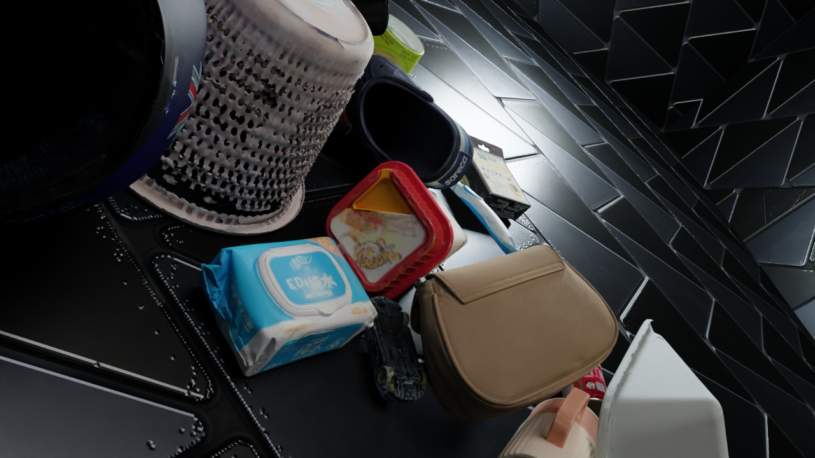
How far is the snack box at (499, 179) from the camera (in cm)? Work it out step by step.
Edges: (473, 149), (530, 207)
True size parallel to the image plane ≈ 13.1 cm
Apparent size = √((530 − 473)² + (207 − 149)²) = 81 px
Focal length ≈ 580 px
Depth = focal length × true size / apparent size = 580 × 13.1 / 81 = 93.8 cm
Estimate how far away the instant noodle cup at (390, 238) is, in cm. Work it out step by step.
Edges: (355, 185), (425, 275)
True size parallel to the image plane ≈ 12.1 cm
Apparent size = √((425 − 355)² + (275 − 185)²) = 114 px
Depth = focal length × true size / apparent size = 580 × 12.1 / 114 = 61.6 cm
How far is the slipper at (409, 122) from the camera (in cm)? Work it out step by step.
Edges: (358, 80), (459, 181)
True size parallel to the image plane ≈ 17.3 cm
Apparent size = √((459 − 358)² + (181 − 80)²) = 143 px
Depth = focal length × true size / apparent size = 580 × 17.3 / 143 = 70.2 cm
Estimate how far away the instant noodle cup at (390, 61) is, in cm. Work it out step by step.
Edges: (392, 15), (351, 102)
True size parallel to the image plane ≈ 14.0 cm
Apparent size = √((392 − 351)² + (102 − 15)²) = 96 px
Depth = focal length × true size / apparent size = 580 × 14.0 / 96 = 84.6 cm
